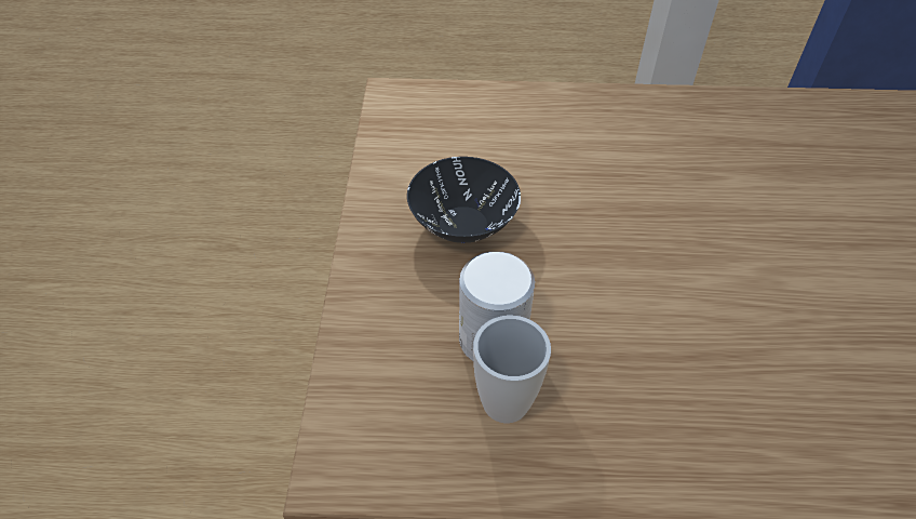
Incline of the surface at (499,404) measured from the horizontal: 83°
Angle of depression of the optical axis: 50°
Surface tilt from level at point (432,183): 56°
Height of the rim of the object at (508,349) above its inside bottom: 0.100 m
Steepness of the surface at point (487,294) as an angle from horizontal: 0°
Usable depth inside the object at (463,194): 0.051 m
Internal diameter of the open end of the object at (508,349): 0.063 m
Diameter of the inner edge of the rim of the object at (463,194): 0.132 m
